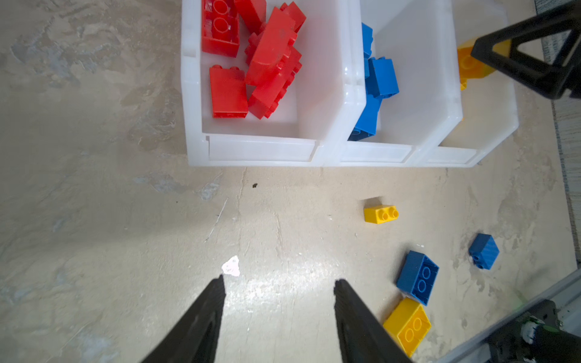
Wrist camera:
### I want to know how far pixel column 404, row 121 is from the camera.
about 23.6 cm

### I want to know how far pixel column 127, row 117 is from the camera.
about 17.1 cm

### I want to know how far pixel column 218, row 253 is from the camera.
about 18.6 cm

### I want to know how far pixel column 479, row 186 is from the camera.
about 33.1 cm

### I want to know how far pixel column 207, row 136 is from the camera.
about 14.7 cm

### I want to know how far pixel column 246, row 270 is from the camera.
about 19.3 cm

